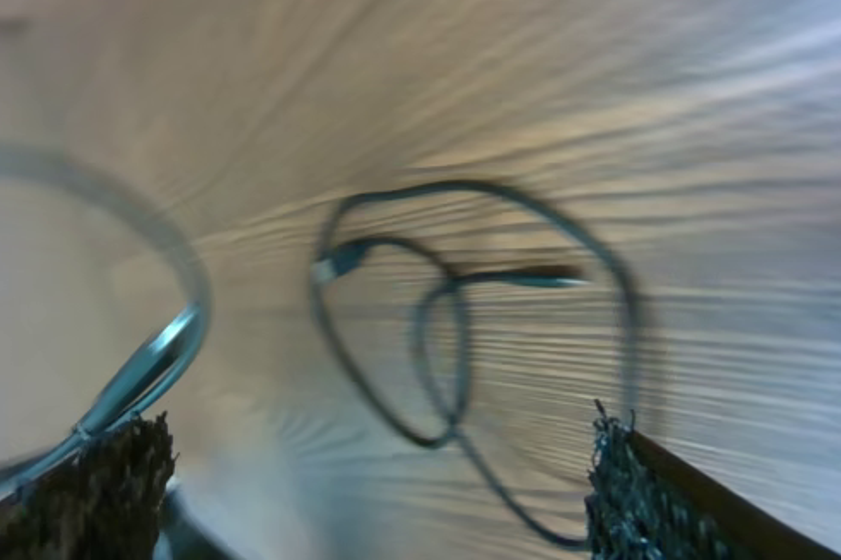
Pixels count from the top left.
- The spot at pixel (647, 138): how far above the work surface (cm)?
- It's 0.0 centimetres up.
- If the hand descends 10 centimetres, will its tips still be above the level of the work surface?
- yes
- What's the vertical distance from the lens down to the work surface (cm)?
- It's 19.1 centimetres up.
